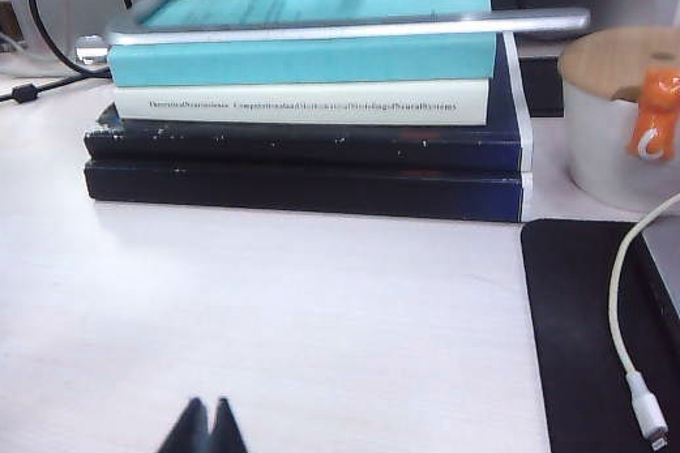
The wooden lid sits 331 mm from the gripper's fingertips.
